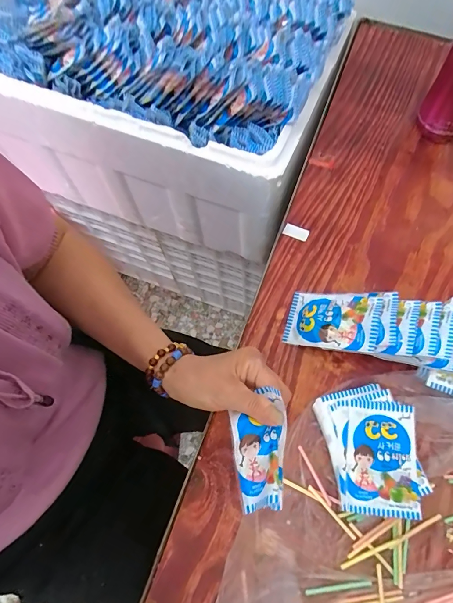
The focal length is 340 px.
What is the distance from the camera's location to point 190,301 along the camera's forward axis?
3.676 feet

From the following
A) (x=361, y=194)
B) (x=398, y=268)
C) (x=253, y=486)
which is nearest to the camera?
(x=253, y=486)

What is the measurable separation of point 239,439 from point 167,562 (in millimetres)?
149

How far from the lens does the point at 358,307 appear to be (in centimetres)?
36.2

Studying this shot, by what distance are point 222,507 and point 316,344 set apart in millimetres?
194

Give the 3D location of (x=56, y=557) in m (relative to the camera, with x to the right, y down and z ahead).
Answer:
(-0.199, 0.310, 0.410)

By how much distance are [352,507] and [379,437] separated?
0.072 m

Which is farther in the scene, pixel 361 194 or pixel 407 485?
pixel 361 194

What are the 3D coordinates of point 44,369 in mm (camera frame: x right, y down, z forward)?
(-150, 61, 309)

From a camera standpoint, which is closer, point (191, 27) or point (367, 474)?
point (367, 474)

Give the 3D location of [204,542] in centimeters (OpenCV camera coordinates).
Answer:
(-1.9, 23.6, 31.5)

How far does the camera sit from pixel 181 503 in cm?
33.4

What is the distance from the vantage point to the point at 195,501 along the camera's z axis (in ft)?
1.087

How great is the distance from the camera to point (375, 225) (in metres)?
0.453

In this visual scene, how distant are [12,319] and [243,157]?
338mm

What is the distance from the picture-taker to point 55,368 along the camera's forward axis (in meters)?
0.325

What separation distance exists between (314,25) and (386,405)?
562mm

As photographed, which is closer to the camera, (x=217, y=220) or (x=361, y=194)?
(x=361, y=194)

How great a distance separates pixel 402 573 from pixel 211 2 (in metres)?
0.785

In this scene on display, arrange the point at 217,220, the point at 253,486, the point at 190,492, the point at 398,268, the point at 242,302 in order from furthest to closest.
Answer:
the point at 242,302, the point at 217,220, the point at 398,268, the point at 190,492, the point at 253,486

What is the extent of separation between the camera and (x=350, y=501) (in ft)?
0.955

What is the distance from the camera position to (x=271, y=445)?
0.892 feet

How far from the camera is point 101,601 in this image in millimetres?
397
